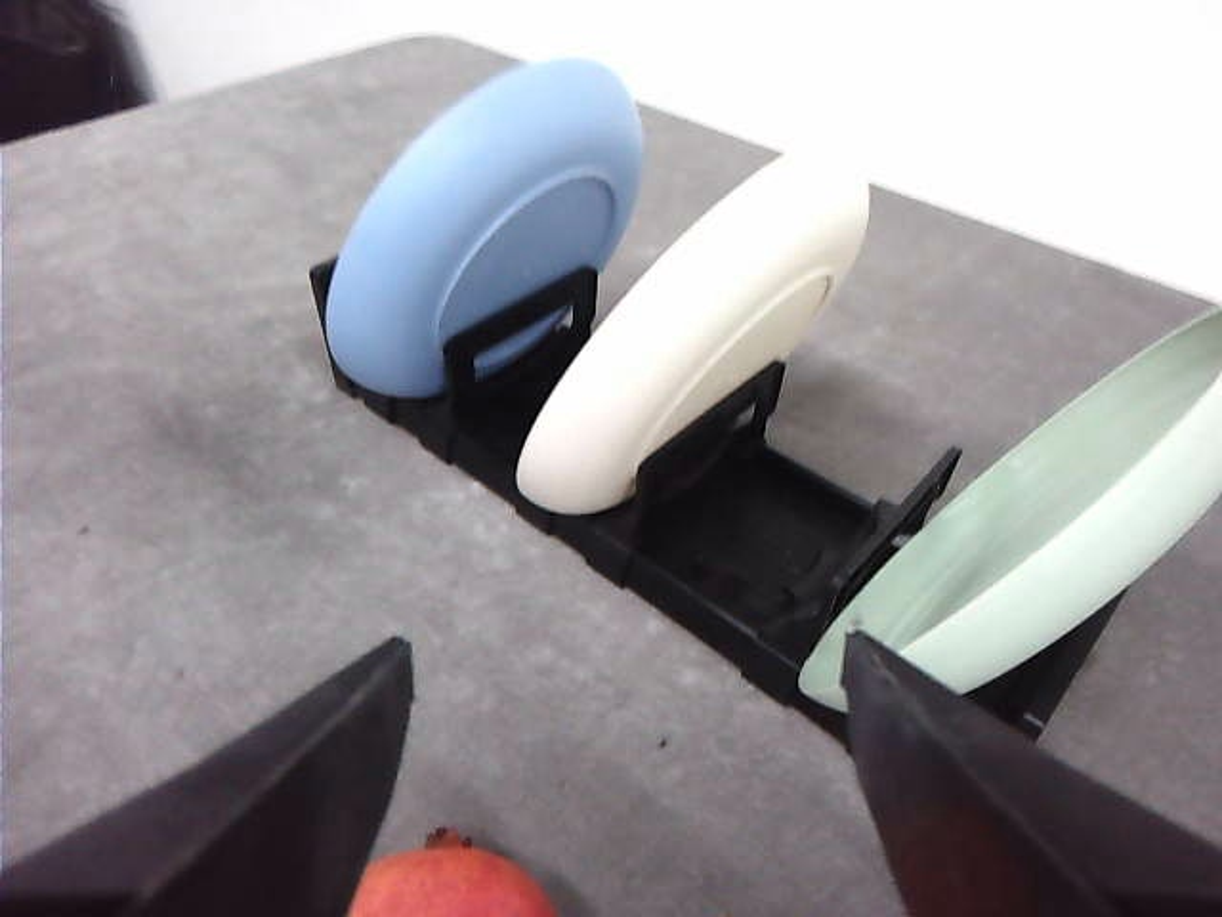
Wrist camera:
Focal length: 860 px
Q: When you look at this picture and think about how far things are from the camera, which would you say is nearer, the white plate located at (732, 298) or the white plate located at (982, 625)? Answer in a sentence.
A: The closer one is the white plate located at (982, 625).
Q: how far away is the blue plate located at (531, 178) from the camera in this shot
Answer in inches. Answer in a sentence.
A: The blue plate located at (531, 178) sits about 14.4 in away.
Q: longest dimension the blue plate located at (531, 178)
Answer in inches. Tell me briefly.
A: 7.0 in end to end.
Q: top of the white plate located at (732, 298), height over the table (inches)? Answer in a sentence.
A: Its top is 7.5 in up.
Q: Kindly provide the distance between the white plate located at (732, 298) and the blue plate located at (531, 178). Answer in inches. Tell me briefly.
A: Around 4.7 in, point to point.
